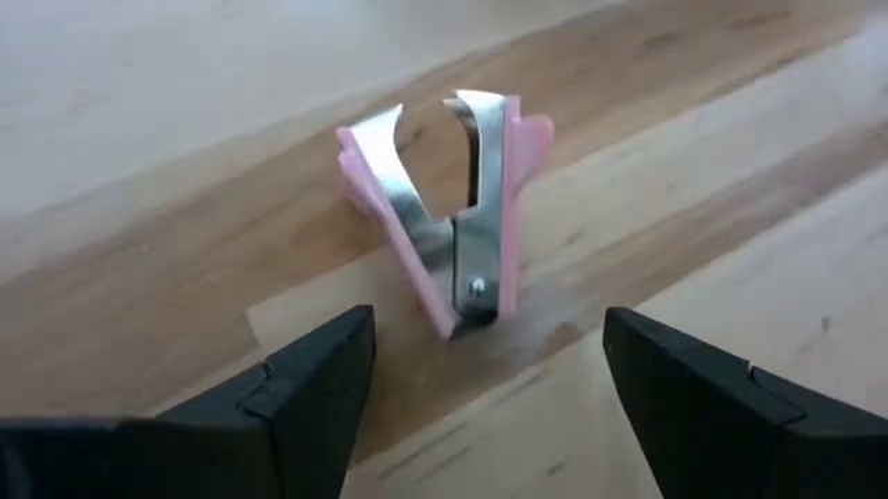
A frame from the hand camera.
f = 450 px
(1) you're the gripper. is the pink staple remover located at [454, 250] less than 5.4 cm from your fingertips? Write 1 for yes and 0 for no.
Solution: 1
